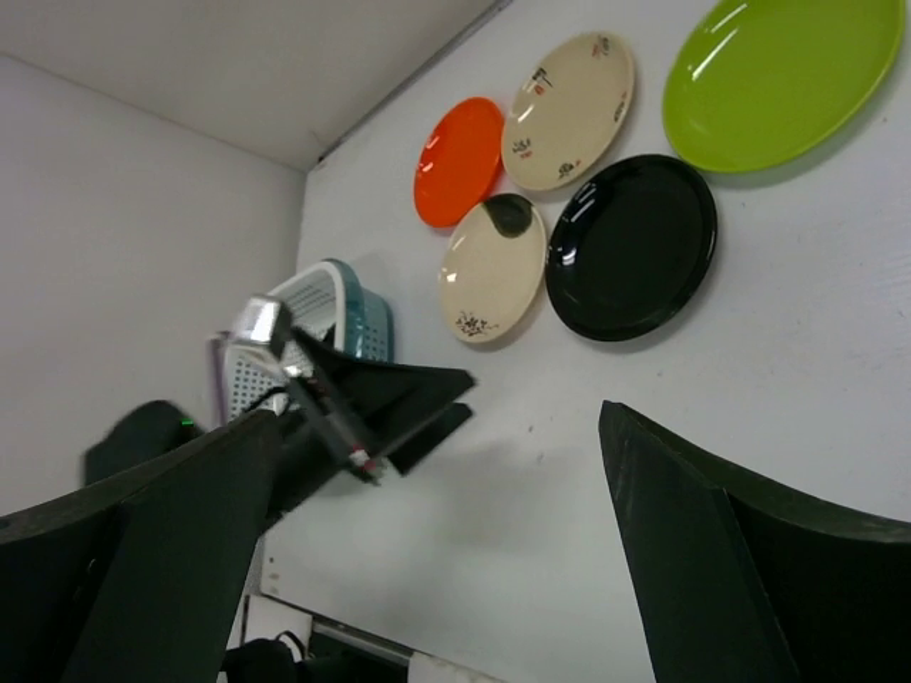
> Which image direction, left or right, takes a centred tool toward the glossy black plate at column 631, row 249?
right
> Want the glossy black plate at column 631, row 249 farther from the image centre? Push it from which side, left or right?
left
